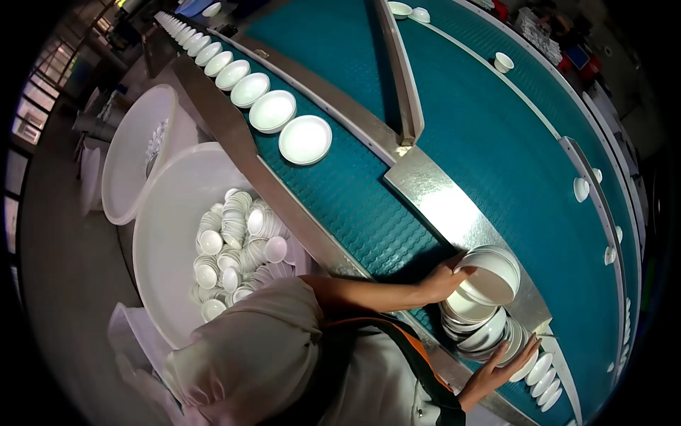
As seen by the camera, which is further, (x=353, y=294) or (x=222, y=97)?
(x=222, y=97)

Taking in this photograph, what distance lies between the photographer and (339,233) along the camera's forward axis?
17.92 inches

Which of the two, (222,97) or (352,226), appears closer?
(352,226)

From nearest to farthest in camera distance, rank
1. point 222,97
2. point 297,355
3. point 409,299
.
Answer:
point 297,355
point 409,299
point 222,97

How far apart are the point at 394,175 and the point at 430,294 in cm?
23.7

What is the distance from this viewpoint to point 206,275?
826 millimetres

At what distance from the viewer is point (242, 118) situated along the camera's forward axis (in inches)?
18.96

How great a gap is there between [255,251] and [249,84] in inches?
25.84

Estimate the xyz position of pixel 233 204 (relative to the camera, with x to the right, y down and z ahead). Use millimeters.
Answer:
(-502, 16, 965)

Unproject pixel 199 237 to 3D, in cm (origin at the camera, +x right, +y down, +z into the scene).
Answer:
(-69.6, 18.0, 92.8)

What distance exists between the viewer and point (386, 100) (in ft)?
1.66

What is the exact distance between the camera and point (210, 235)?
89.9cm

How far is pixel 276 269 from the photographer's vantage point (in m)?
0.84

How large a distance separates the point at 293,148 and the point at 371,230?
238mm

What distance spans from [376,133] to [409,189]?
0.14 meters

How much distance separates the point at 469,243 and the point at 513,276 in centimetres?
15.9

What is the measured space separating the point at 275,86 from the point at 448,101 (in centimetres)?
47.8

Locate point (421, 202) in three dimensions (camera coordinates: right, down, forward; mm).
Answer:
(164, 3, 410)

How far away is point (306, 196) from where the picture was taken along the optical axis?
47.9 cm

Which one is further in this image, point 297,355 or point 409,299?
point 409,299

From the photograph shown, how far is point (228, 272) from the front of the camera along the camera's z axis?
84.6 cm

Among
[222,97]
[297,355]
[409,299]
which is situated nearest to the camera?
[297,355]

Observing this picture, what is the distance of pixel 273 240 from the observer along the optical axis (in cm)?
85.7
